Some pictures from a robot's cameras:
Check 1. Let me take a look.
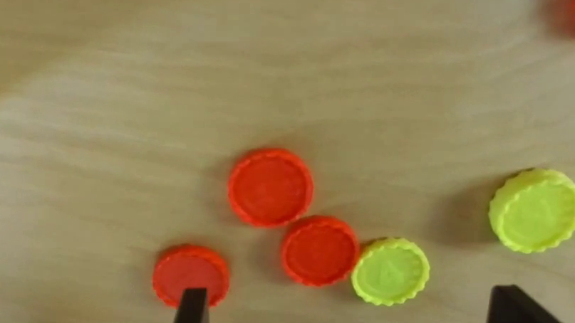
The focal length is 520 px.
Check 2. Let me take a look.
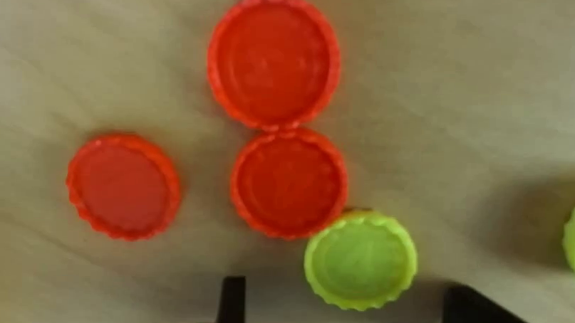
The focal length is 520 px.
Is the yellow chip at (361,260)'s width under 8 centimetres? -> yes
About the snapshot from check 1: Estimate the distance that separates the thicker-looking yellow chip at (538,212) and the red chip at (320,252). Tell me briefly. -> Somewhere around 8.3 centimetres.
